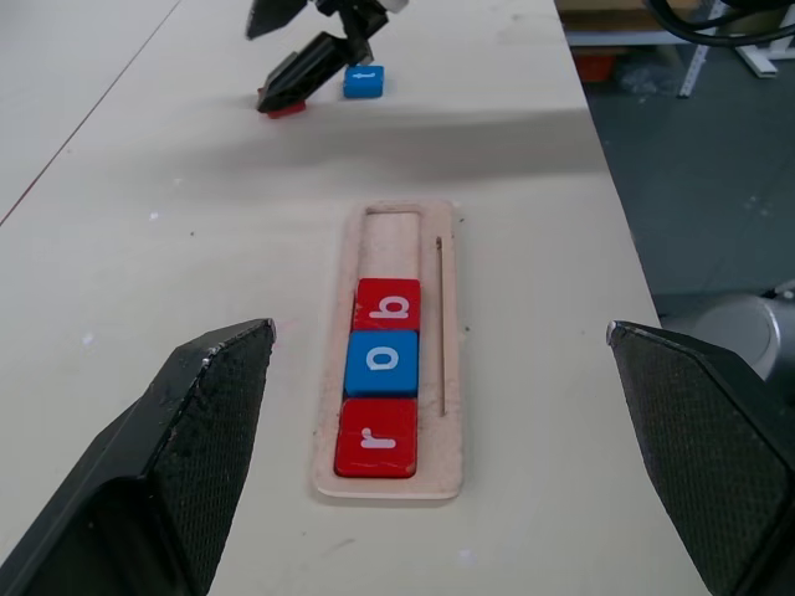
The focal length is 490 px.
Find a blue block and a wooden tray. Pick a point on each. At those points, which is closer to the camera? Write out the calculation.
Blue block: at (381, 366), depth ≈ 21.0 cm
Wooden tray: at (393, 239), depth ≈ 26.5 cm
Comparison: 21.0 < 26.5
Closer to the camera: blue block
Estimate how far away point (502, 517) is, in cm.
17.6
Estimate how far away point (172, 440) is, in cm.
6.2
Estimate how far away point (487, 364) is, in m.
0.216
